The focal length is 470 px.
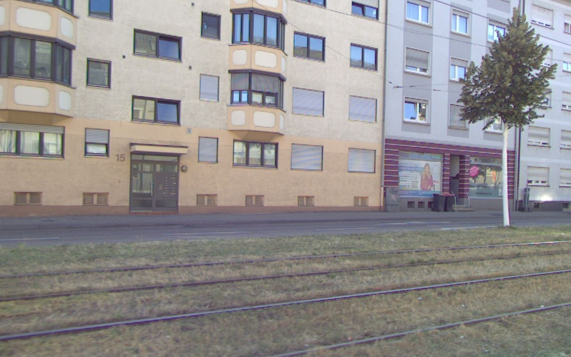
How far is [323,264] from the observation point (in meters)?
8.32

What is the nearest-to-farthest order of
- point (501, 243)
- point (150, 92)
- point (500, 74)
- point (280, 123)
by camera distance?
point (501, 243) < point (500, 74) < point (150, 92) < point (280, 123)

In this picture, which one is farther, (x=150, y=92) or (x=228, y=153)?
(x=228, y=153)

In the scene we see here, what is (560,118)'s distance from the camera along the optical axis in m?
36.0

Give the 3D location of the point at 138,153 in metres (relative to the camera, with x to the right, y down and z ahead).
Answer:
(-6.37, -1.05, 20.40)

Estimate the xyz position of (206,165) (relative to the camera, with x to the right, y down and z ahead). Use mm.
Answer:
(-3683, -553, 21907)

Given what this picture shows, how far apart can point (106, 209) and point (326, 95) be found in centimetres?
1248

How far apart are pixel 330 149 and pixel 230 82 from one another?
258 inches

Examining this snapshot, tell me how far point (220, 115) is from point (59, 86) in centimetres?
703

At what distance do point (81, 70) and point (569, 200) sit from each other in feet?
104

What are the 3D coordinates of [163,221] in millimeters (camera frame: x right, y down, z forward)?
(-4417, 1503, 16958)

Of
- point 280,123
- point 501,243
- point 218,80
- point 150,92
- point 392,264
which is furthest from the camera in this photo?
point 280,123

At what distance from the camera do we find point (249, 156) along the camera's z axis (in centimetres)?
2588

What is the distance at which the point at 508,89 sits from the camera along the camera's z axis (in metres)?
17.2

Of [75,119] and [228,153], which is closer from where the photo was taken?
[75,119]

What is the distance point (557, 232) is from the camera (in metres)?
15.7

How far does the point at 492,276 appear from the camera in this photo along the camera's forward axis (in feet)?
24.9

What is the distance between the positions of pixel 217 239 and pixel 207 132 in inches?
461

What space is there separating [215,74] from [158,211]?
270 inches

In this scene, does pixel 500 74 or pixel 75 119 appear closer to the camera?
pixel 500 74

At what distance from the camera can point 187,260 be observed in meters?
8.04

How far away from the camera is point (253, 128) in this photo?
74.0ft

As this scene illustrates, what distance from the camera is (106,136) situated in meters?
19.7
